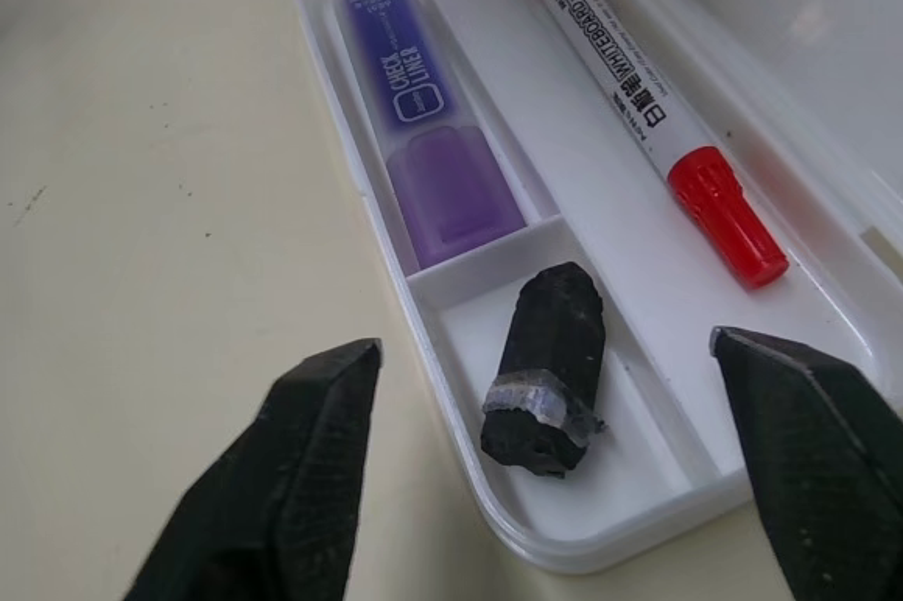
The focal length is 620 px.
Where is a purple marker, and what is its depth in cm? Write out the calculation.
Position in the image: (447, 181)
Edges: (377, 133), (461, 98)
Apparent size = sqrt((461 - 377)^2 + (133 - 98)^2) = 91 px
Actual size: about 2.3 cm
Distance = focal length * actual size / apparent size = 620 * 2.3 / 91 = 15.7 cm
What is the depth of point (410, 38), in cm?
16.7
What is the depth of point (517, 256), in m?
0.139
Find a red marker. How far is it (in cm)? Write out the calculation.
Position in the image: (676, 142)
Edges: (629, 127), (673, 96)
Apparent size = sqrt((673 - 629)^2 + (127 - 96)^2) = 54 px
Actual size: about 1.3 cm
Distance = focal length * actual size / apparent size = 620 * 1.3 / 54 = 14.9 cm
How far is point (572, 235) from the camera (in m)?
0.140
